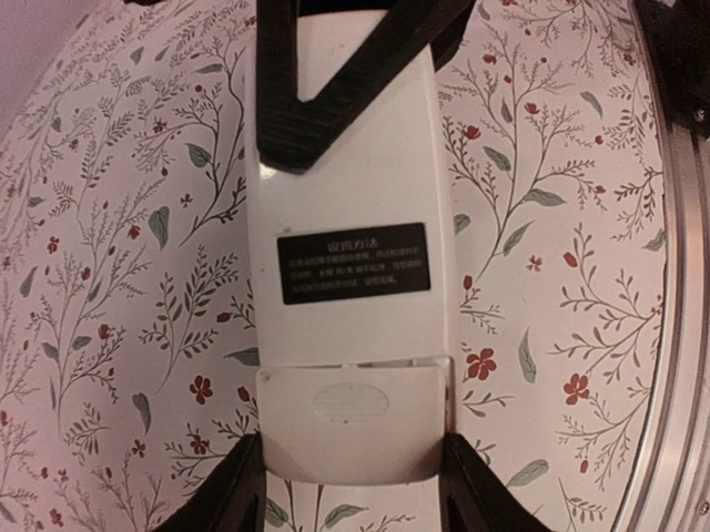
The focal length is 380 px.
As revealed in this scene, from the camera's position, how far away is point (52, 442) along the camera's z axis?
21.2 cm

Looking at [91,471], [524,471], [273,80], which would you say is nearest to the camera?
[273,80]

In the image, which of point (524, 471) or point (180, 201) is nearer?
point (524, 471)

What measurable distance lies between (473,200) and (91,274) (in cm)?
28.5

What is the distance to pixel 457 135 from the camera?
0.244 m

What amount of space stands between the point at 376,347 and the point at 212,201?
201mm

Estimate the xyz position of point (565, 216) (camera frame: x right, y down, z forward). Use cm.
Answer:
(13.9, -2.8, 21.9)

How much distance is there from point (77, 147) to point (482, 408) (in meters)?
0.405

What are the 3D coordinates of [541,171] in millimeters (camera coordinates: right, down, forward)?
(129, -60, 230)

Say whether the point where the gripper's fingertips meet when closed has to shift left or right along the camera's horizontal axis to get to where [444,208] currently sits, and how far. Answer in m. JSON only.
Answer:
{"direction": "right", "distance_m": 0.023}

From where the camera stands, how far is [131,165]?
0.273 m

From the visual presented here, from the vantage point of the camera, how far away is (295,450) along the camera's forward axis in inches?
3.56

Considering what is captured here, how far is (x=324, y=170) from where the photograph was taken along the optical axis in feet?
0.302

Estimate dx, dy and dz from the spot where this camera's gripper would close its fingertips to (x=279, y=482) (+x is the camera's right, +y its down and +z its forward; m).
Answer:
(-0.043, 0.077, 0.100)

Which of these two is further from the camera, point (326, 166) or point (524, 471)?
point (524, 471)

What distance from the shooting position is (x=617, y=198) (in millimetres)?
218

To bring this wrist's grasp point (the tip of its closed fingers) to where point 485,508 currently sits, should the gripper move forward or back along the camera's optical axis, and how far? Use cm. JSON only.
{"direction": "back", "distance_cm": 3.2}

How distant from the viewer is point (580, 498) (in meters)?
0.167

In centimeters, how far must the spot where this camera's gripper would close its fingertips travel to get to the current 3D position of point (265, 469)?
2.5

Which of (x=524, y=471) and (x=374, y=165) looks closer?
(x=374, y=165)

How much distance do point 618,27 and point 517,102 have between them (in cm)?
18.9

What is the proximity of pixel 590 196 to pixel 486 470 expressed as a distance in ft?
0.716

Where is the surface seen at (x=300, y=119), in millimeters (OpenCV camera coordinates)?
(-13, -35, 88)

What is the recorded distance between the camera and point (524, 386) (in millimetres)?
193

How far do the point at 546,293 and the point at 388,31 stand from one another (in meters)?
0.182

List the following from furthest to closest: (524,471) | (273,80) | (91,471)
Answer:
1. (91,471)
2. (524,471)
3. (273,80)

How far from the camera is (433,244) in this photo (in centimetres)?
9.2
